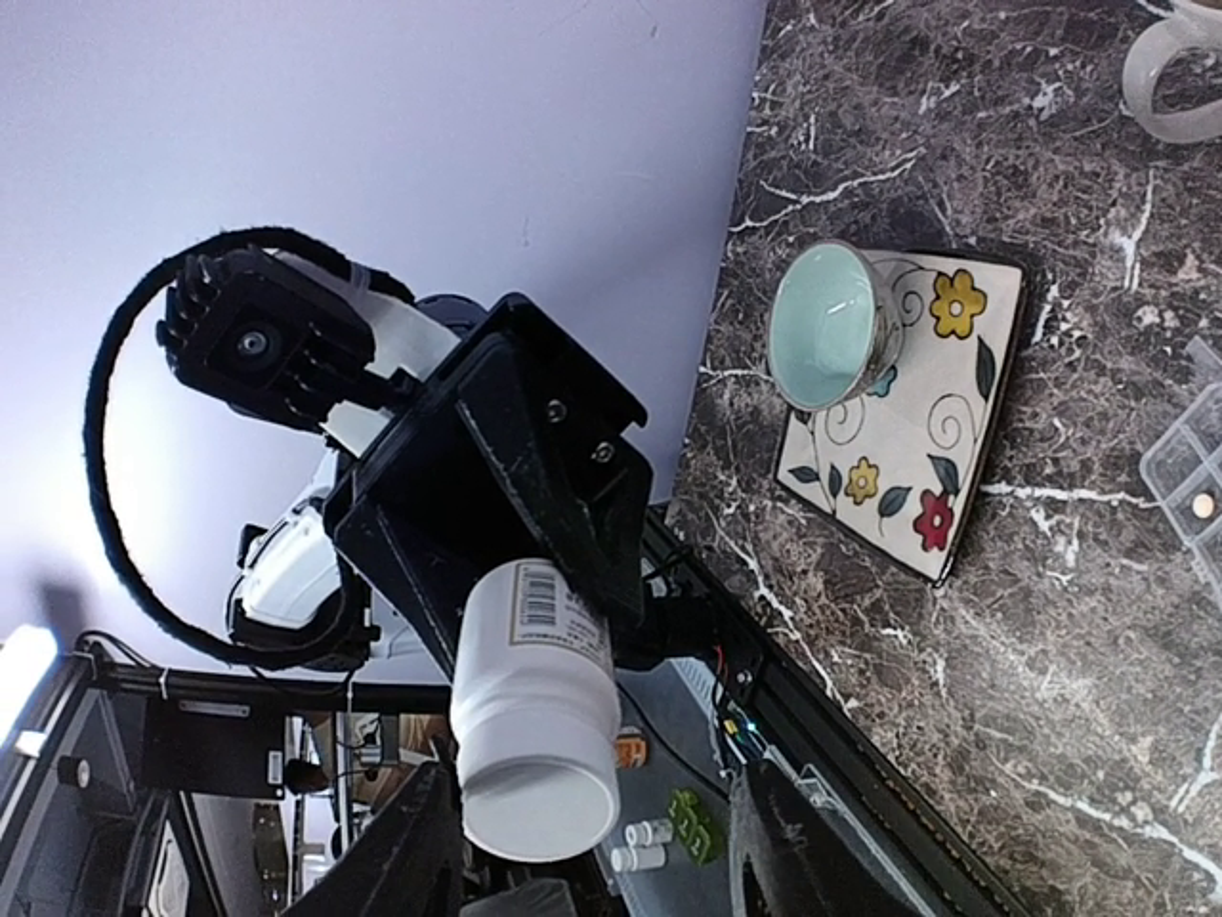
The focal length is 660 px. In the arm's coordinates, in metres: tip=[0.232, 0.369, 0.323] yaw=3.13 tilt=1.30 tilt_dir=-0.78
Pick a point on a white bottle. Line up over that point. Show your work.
White bottle: at (537, 702)
Spot straight below the gripper: (1219, 635)
Offset right in the picture ≈ -0.014 m
Offset up in the picture ≈ 0.014 m (measured parallel to the ground, though from here the point appears below the landing spot)
Picture right, in the arm's axes = (cos(yaw), sin(yaw)) = (cos(3.13), sin(3.13)) = (-1.000, 0.012)
Picture up, in the arm's axes = (-sin(yaw), cos(yaw)) = (-0.012, -1.000)
Move = offset right × picture right + offset up × picture up = -0.014 × (-1.000, 0.012) + 0.014 × (-0.012, -1.000) = (0.014, -0.014) m
Goal = tip + move = (0.232, 0.369) + (0.014, -0.014) = (0.246, 0.355) m
Distance to move = √(0.014² + (-0.014)²) = 0.01980 m
Lined up before the move (within 0.02 m)? 0.01980 < 0.02, so yes
